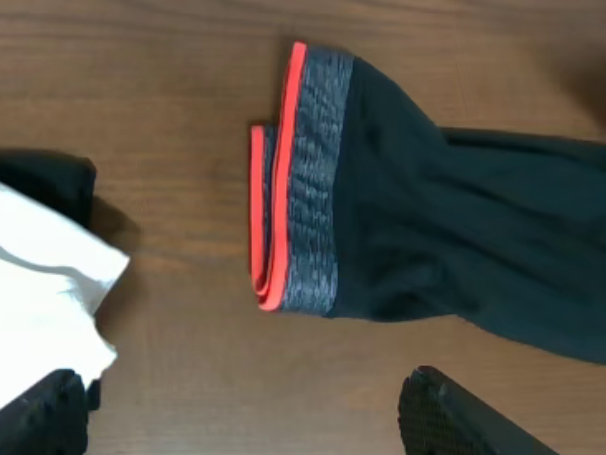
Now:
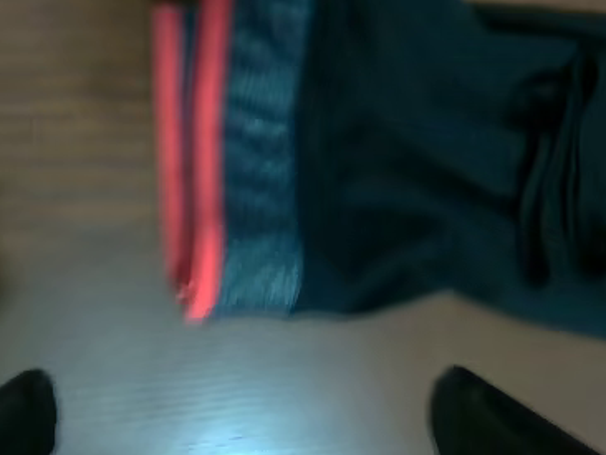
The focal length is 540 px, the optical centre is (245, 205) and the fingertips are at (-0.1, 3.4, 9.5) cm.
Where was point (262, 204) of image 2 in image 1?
[314, 235]
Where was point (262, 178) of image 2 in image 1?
[314, 221]
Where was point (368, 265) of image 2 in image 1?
[383, 279]
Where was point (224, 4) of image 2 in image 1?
[292, 123]
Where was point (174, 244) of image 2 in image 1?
[258, 262]
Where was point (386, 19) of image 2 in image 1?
[391, 134]
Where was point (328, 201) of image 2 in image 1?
[357, 241]
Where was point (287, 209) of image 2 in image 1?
[329, 239]
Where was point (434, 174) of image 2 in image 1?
[428, 229]
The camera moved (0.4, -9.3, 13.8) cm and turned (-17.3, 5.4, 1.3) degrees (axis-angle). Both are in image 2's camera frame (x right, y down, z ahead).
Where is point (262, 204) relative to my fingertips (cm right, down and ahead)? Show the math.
In image 1: (314, 235)
Lens distortion: small
Corrected for the turn = (314, 235) rotated by (17.3, -5.4, -1.3) degrees = (262, 68)
Parallax in y = 68 - 204 = -136 px
Pixels from centre = 68 - 205 = -137 px
Depth = (focal length * move down - pixels from centre * move ahead) / parallax = (540 * (-9.3) - (-137) * 13.8) / (-136) = (-5022 - (-1890.6)) / (-136) = -3131.4 / (-136) = 23.0 cm
Right of the camera = (x - centre x) * depth / focal length = (262 - 245) * 23.0 / 540 = 0.7 cm
Down from the camera = (y - centre y) * depth / focal length = (204 - 205) * 23.0 / 540 = 0.0 cm
Offset = (right, down, depth) - fingertips = (0.7, 0.0, 23.0) - (-0.1, 3.4, 9.5) = (0.8, -3.4, 13.5) cm
Would the fingertips close on that exact spot? no
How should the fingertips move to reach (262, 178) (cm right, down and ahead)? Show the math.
In image 1: (314, 221)
Lens distortion: small
Corrected for the turn = (314, 221) rotated by (17.3, -5.4, -1.3) degrees = (262, 54)
Parallax in y = 54 - 178 = -124 px
Pixels from centre = 54 - 205 = -151 px
Depth = (focal length * move down - pixels from centre * move ahead) / parallax = (540 * (-9.3) - (-151) * 13.8) / (-124) = (-5022 - (-2083.8)) / (-124) = -2938.2 / (-124) = 23.7 cm
Right of the camera = (x - centre x) * depth / focal length = (262 - 245) * 23.7 / 540 = 0.7 cm
Down from the camera = (y - centre y) * depth / focal length = (178 - 205) * 23.7 / 540 = -1.2 cm
Offset = (right, down, depth) - fingertips = (0.7, -1.2, 23.7) - (-0.1, 3.4, 9.5) = (0.8, -4.6, 14.2) cm
Would the fingertips close on that exact spot? no
